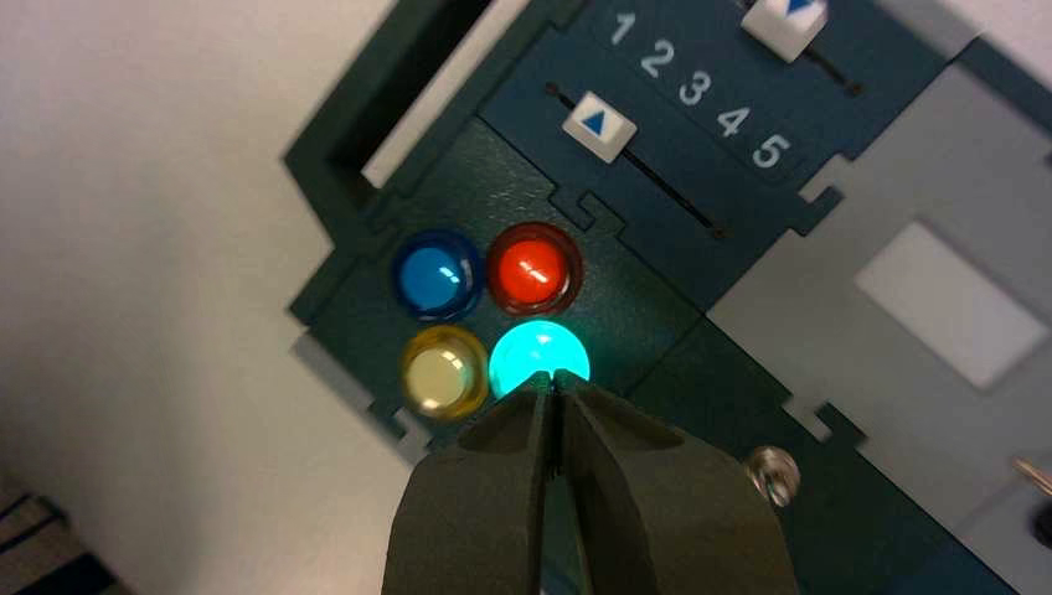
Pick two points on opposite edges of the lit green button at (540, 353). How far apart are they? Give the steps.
True span: about 3.1 cm
Edges: (489, 364), (582, 345)
Span in the image = sqrt((582 - 489)^2 + (364 - 345)^2) = 95 px
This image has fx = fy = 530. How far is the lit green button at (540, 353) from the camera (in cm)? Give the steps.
Depth = focal length * true span / span in the image = 530 * 3.1 / 95 = 17.3 cm
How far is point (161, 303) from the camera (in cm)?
30.4
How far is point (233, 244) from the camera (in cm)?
29.2
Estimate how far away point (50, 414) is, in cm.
32.6
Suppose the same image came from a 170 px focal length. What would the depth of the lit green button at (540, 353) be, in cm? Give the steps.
Depth = focal length * true span / span in the image = 170 * 3.1 / 95 = 5.5 cm
